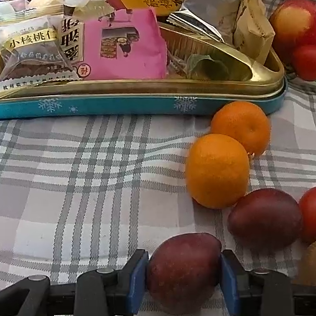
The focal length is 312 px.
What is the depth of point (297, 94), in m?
0.270
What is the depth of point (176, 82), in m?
0.215
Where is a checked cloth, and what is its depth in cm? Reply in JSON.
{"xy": [36, 184], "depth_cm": 18.5}
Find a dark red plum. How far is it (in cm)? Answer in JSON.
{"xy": [183, 271], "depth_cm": 13.1}
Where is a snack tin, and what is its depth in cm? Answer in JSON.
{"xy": [107, 106], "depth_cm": 21.5}
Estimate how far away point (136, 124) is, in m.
0.224
